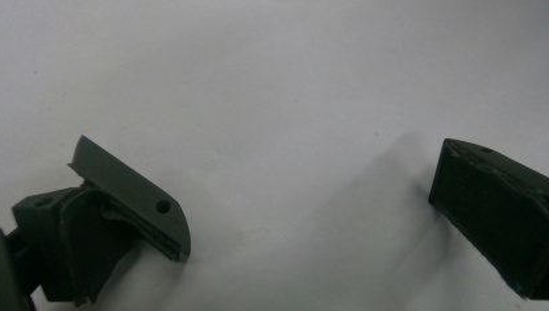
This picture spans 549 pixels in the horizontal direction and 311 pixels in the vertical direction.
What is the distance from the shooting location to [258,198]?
9.1cm

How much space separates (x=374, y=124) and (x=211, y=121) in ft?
0.195

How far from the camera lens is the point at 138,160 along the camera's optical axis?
0.091m

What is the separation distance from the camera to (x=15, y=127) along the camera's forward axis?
90mm

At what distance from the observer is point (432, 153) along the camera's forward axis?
0.105 m

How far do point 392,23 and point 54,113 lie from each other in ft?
0.447

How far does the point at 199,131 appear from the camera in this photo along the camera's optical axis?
97 millimetres

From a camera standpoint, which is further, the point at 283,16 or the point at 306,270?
the point at 283,16

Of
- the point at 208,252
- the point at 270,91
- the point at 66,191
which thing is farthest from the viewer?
the point at 270,91

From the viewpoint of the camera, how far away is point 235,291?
8.1 centimetres

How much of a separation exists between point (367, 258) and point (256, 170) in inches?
1.76

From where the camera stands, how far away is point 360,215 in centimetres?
9.3

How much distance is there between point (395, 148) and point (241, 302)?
2.87 inches

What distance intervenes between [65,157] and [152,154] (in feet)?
0.087

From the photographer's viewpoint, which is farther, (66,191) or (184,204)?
(184,204)

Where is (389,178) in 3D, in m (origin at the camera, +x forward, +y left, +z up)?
(0.099, -0.040, -0.008)

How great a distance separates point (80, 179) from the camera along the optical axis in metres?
0.087

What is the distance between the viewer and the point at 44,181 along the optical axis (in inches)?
3.37

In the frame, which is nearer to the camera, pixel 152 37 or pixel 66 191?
pixel 66 191

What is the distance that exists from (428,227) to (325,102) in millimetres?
56

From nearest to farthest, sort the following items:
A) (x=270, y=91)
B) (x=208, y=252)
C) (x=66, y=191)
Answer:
1. (x=66, y=191)
2. (x=208, y=252)
3. (x=270, y=91)

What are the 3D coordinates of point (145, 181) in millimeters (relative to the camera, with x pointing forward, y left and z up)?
(68, 31, -6)

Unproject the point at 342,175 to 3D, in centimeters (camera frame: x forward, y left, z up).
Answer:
(9.7, -2.3, -0.7)
